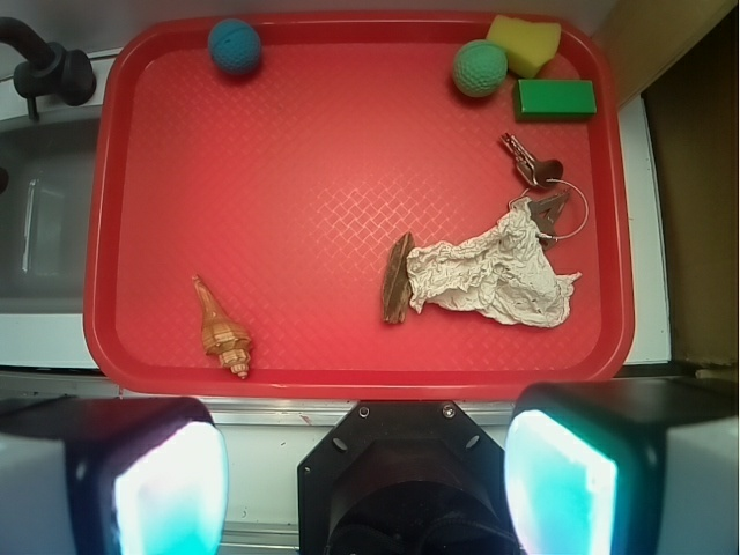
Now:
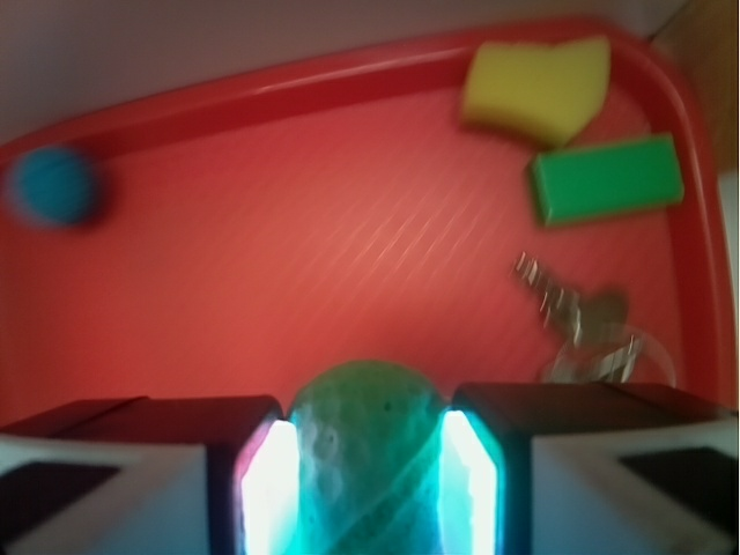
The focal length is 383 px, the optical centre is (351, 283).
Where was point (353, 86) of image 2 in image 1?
[424, 31]
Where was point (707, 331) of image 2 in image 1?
[606, 181]
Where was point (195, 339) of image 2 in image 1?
[308, 152]
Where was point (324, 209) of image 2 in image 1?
[397, 92]
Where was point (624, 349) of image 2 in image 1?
[561, 195]
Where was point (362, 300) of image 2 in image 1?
[412, 143]
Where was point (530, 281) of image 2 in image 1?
[510, 148]
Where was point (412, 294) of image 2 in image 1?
[441, 144]
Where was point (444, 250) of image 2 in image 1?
[462, 124]
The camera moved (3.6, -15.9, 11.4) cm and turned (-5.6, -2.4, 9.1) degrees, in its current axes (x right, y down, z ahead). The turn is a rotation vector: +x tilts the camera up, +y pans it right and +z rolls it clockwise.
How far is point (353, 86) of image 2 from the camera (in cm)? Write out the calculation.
Match in image 1: (424, 31)
Lens distortion: too large to triangulate
Depth ≈ 17.3 cm
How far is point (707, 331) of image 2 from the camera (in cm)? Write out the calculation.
Match in image 1: (606, 181)
Lens distortion: too large to triangulate
Depth ≈ 15.4 cm
